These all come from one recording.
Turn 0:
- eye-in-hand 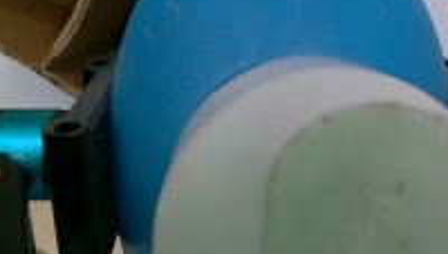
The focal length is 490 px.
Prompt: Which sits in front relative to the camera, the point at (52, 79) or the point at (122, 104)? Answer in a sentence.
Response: The closer one is the point at (122, 104).

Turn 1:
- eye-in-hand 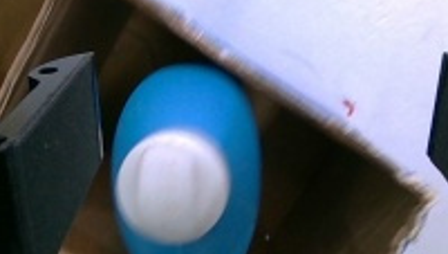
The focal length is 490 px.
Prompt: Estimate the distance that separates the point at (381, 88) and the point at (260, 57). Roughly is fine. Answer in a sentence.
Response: They're about 3 in apart.

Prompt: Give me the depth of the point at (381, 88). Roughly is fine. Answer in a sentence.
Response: It's roughly 13 in from the lens.

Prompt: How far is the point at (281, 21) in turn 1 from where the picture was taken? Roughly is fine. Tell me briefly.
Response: Approximately 13 in.

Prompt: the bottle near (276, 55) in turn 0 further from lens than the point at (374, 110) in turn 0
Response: Yep

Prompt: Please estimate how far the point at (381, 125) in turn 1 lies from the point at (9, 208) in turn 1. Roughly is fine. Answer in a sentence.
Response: I get 12 in.

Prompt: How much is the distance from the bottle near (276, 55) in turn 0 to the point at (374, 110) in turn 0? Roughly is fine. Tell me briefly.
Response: Straight line: 1 in.

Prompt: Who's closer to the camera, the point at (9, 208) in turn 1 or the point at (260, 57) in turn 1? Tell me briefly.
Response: the point at (9, 208) in turn 1

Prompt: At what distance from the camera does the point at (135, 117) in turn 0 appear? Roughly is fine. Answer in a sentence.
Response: That's 3 in.

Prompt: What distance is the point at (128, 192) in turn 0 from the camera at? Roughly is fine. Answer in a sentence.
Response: The point at (128, 192) in turn 0 sits about 3 in away.

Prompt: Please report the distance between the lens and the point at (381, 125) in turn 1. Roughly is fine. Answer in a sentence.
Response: The depth is 13 in.

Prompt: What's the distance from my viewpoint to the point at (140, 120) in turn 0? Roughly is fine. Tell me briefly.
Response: Looks like 3 in.

